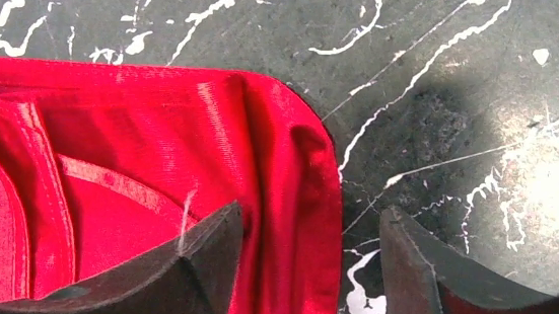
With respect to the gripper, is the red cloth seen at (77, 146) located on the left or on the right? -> Left
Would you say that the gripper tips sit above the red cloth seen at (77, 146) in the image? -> No
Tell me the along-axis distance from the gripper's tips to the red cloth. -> Approximately 3.7 centimetres
